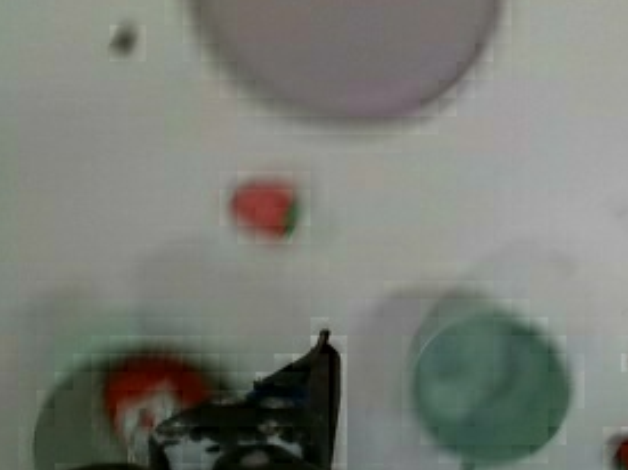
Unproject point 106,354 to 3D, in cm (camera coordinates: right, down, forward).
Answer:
(-16.2, 9.4, 56.7)

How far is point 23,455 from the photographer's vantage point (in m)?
0.575

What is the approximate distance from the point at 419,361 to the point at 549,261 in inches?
5.09

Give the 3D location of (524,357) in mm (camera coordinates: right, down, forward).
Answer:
(164, 95, 539)

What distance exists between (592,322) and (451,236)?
129mm

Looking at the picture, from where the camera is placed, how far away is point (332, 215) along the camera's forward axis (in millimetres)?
558

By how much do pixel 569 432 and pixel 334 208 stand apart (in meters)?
0.253

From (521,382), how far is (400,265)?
5.14 inches

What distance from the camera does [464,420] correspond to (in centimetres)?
54.0

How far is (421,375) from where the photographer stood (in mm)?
545

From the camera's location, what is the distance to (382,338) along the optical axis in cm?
55.1

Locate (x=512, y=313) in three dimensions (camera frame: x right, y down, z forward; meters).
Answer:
(0.155, 0.062, 0.542)

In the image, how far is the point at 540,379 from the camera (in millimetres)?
537

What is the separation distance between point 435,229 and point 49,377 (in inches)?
12.80

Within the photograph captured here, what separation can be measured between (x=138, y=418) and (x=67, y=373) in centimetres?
6.7

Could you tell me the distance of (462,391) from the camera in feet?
1.777

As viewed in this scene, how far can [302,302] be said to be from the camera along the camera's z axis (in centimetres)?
55.9

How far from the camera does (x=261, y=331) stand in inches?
22.04
